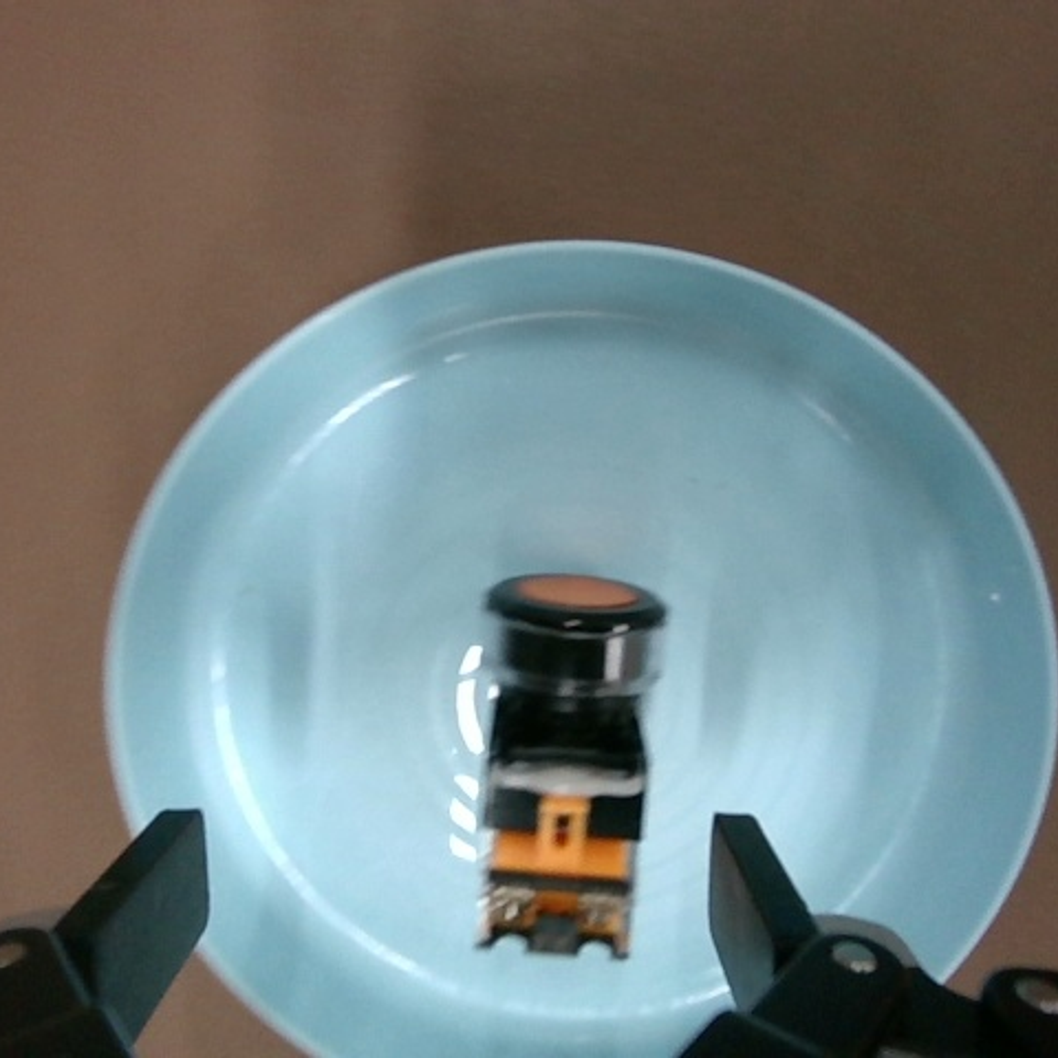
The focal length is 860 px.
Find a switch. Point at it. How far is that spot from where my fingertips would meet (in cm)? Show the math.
Where the fingertips would meet: at (460, 861), depth ≈ 16.4 cm
Switch: at (567, 752), depth ≈ 15.0 cm
Forward = object depth − fingertip depth = 15.0 − 16.4 = -1.4 cm
Right of the fingertips ≈ 2.0 cm
Down from the fingertips ≈ -2.5 cm
Straight-line distance = √(forward² + right² + down²) = √((-1.4)² + 2.0² + (-2.5)²) = 3.5 cm
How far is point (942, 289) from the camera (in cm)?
16.7
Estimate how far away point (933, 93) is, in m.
0.16
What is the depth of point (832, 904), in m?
0.18
